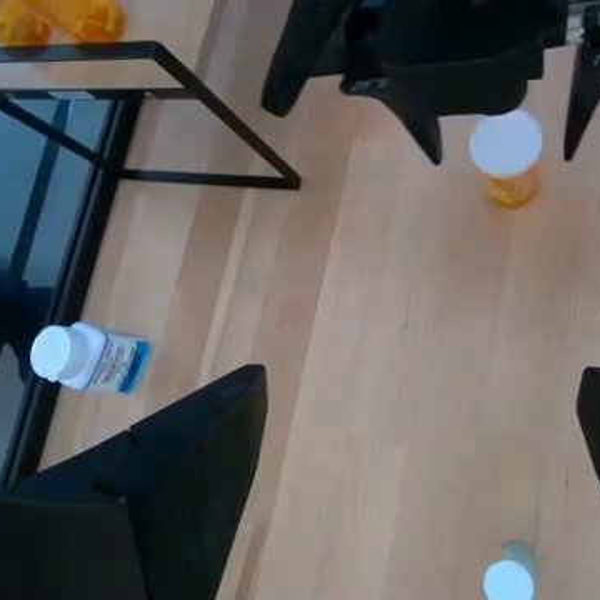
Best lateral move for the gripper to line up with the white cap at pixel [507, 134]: right.
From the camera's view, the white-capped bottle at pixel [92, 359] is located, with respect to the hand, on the left.
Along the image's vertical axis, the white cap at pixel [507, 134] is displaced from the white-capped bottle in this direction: up.
